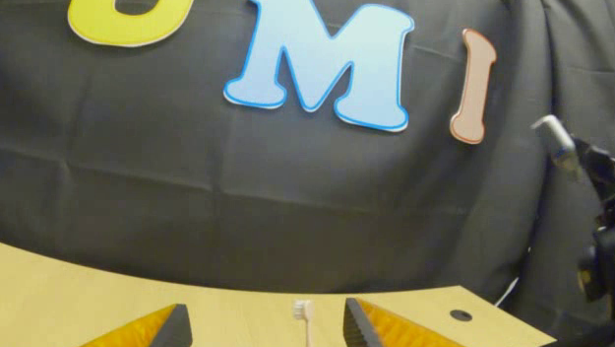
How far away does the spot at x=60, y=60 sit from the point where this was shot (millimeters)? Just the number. 495
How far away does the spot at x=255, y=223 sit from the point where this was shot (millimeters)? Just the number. 665
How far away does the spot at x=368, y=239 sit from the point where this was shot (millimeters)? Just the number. 749
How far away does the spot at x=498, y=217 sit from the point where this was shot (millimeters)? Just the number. 888
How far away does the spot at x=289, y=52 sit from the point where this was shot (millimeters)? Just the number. 641
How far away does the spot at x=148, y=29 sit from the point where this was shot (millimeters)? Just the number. 554
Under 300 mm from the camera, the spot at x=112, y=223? no
